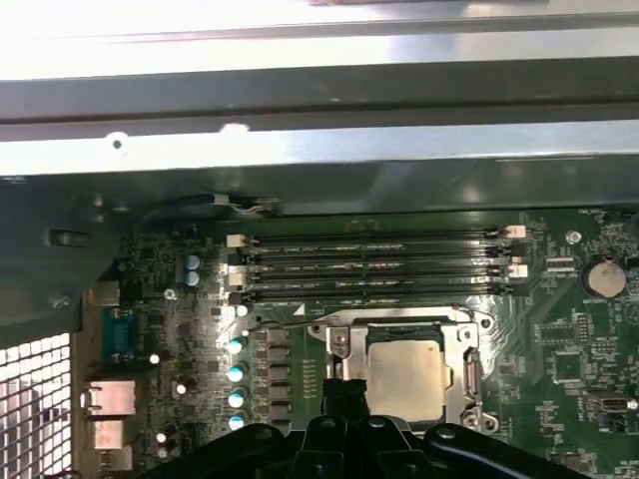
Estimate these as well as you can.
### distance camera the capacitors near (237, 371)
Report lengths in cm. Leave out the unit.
21.2

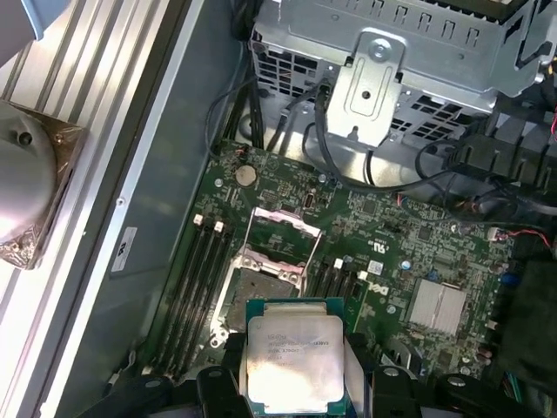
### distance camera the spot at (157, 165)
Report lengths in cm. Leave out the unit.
22.2

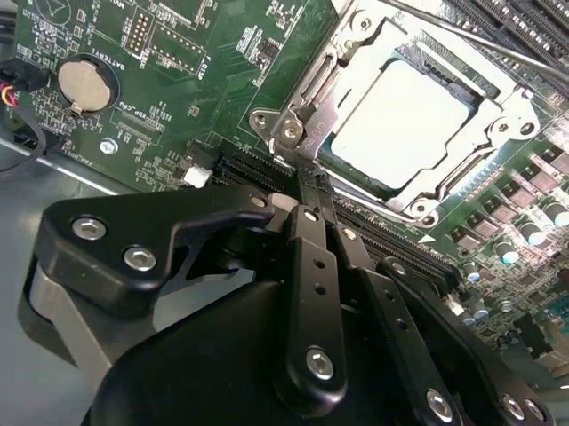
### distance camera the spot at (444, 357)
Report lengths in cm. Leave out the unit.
9.5

